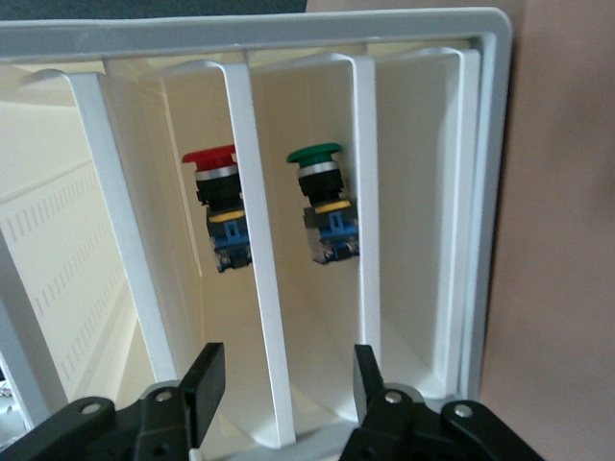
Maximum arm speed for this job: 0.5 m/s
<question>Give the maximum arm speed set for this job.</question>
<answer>0.5 m/s</answer>
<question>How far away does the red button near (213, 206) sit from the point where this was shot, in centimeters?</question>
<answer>Around 23.3 cm.</answer>
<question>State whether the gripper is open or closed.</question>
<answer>The gripper is open.</answer>
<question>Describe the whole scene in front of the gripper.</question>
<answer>A pale plastic bin or tray with a grey rim is split into long compartments by upright dividers. Two push-button switches with black and blue bodies lie in separate neighbouring compartments, one with a red top and one with a green top. Black gripper fingers reach in from the bottom of the view, and a plain brownish surface is visible on the right.</answer>
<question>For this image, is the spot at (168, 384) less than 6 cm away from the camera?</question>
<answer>no</answer>
